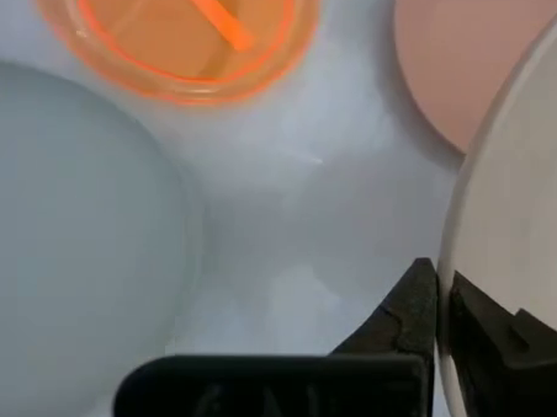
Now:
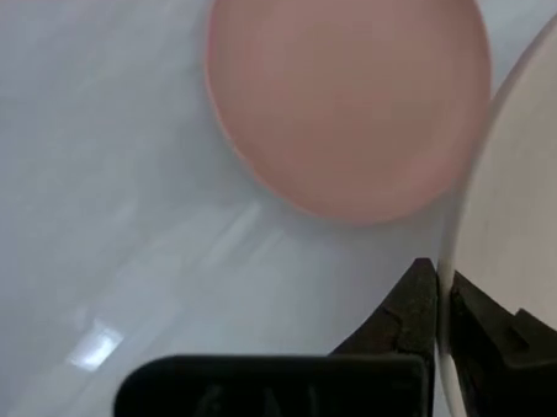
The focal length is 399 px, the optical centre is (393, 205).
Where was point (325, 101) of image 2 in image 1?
[484, 76]
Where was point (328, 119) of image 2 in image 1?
[492, 90]
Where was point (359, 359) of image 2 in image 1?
on the gripper
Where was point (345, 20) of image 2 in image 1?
[473, 6]
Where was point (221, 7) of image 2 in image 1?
[389, 38]
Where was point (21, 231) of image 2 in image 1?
[332, 258]
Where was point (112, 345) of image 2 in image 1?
hidden
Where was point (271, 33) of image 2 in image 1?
[429, 41]
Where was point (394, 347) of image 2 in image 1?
on the gripper
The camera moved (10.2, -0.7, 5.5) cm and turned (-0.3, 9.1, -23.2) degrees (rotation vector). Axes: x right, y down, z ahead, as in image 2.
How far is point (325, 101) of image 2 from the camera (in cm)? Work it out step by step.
Same point in image 1: (484, 76)
Lens distortion: small
With the camera's turn undone = (484, 76) rotated by (0.3, -9.1, 23.2) degrees = (463, 110)
Parallax in x = 463 − 325 = 138 px
Pixels from centre = 463 − 393 = 70 px
Depth = (focal length × move right − pixels from centre × move ahead) ÷ parallax = (399 × 10.2 − 70 × 5.5) ÷ 138 = (4069.8 − 385) ÷ 138 = 3684.8 ÷ 138 = 26.7 cm
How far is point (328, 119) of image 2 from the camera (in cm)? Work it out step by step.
Same point in image 1: (492, 90)
Lens distortion: small
With the camera's turn undone = (492, 90) rotated by (0.3, -9.1, 23.2) degrees = (465, 126)
Parallax in x = 465 − 328 = 137 px
Pixels from centre = 465 − 393 = 72 px
Depth = (focal length × move right − pixels from centre × move ahead) ÷ parallax = (399 × 10.2 − 72 × 5.5) ÷ 137 = (4069.8 − 396) ÷ 137 = 3673.8 ÷ 137 = 26.8 cm
